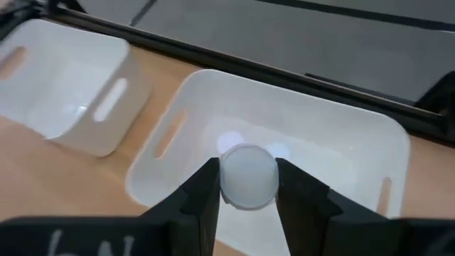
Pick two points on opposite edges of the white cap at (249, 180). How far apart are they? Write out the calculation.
Physical size ≈ 2.9 cm
Edges: (249, 144), (249, 210)
Size in pixels = 210 − 144 = 66 px
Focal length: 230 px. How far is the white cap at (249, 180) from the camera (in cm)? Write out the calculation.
Distance from the camera = focal length × physical size / size in pixels = 230 × 2.9 / 66 = 10.1 cm
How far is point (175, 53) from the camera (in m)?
0.344
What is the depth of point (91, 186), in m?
0.281
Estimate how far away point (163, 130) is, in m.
0.219
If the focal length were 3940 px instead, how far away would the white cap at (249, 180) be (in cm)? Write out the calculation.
Distance from the camera = focal length × physical size / size in pixels = 3940 × 2.9 / 66 = 173.1 cm
